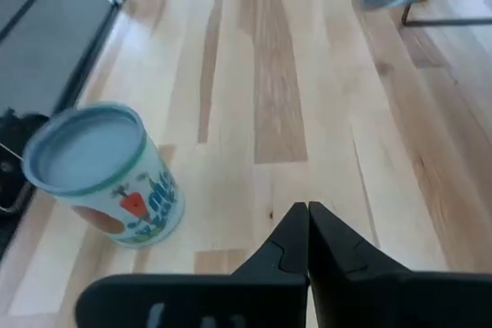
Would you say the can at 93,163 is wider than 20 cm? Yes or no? No.
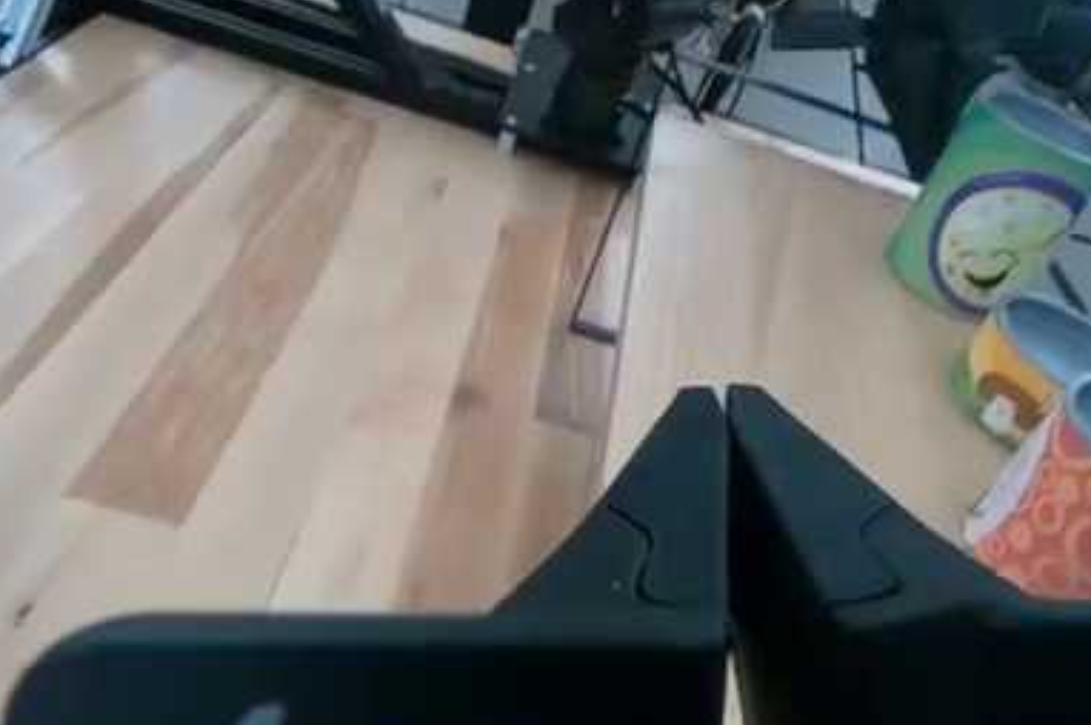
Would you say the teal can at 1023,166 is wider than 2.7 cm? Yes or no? Yes.
